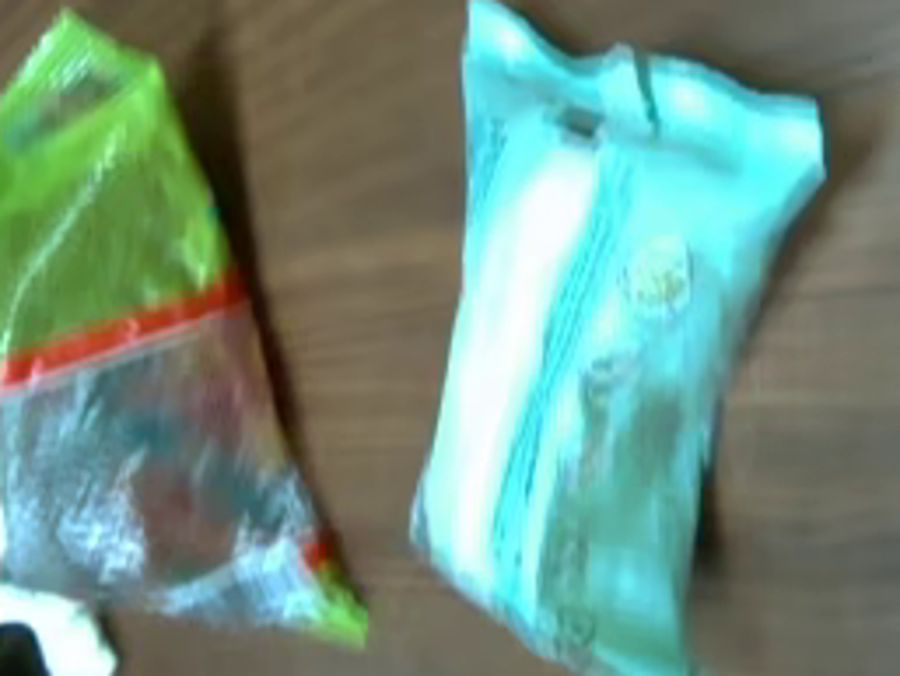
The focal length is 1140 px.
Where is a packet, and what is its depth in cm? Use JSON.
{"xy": [642, 169], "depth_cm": 18.9}
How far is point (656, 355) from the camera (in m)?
0.198
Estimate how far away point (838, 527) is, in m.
0.216
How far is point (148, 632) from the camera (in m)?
0.379
